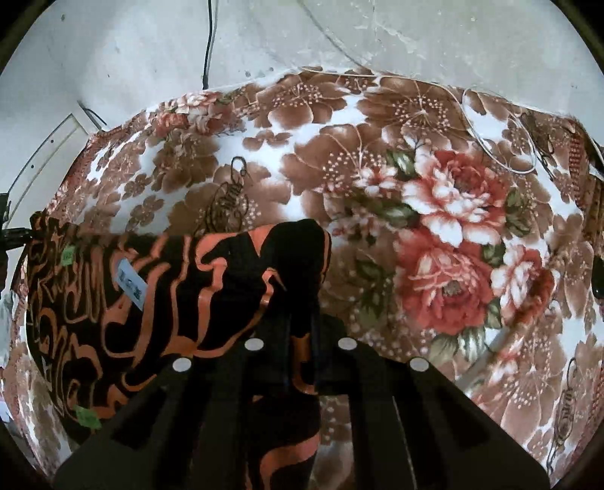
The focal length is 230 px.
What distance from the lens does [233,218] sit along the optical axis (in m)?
0.318

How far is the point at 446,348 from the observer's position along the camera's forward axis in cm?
19.1

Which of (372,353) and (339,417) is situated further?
(339,417)

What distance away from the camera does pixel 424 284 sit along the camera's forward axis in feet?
0.762

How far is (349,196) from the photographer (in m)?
0.308

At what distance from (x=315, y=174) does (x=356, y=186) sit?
63 millimetres

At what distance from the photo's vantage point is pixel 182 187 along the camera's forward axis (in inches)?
14.86

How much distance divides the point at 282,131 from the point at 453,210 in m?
0.307

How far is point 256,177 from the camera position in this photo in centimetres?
34.3

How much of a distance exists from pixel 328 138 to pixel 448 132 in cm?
21.3

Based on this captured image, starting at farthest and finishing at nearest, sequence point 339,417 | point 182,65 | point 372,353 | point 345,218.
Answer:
point 182,65
point 345,218
point 339,417
point 372,353

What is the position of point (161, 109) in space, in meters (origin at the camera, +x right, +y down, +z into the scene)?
(-0.435, -0.417, 0.527)

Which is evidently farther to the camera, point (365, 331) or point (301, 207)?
point (301, 207)

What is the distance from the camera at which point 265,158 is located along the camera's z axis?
34.5 cm

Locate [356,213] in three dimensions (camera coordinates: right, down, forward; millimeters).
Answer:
(69, -40, 291)

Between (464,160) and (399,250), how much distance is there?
205 mm

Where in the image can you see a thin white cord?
(490, 155)

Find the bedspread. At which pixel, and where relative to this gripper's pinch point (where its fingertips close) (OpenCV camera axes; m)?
(453, 211), offset (0.210, -0.082, 0.143)

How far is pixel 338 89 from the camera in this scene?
0.374 meters

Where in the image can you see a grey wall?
[264,38]
